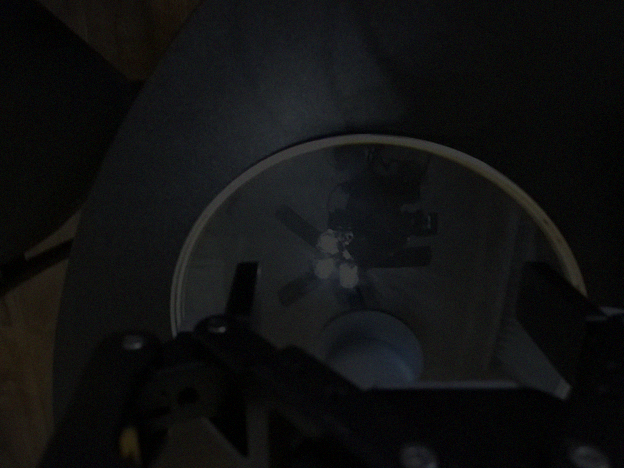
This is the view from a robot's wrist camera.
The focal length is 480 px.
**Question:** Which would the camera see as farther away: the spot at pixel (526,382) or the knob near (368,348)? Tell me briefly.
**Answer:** The spot at pixel (526,382) is the farther one.

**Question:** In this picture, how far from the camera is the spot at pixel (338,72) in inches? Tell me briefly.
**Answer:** Roughly 11 inches from the viewpoint.

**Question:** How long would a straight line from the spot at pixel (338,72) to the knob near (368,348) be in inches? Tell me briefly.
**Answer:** I get 6 inches.

